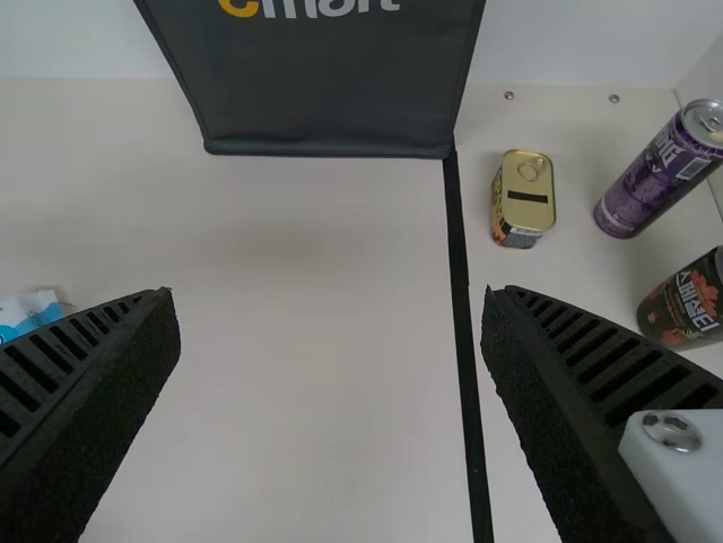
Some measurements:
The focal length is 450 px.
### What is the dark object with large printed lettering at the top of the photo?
It looks like a dark bag with part of a store logo on it.

### Estimate depth: point 414,361. Answer in cm. Just the number.
43.5

### Please report the distance between the lens and the gold lid at 525,192. Answer in cm. Just the number.
46.6

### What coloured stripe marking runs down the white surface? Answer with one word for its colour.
Black

### How far is it from the gold lid at 525,192 over to point 78,447, in cm? Just the number.
46.5

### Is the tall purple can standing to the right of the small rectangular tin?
Yes, it's to the right.

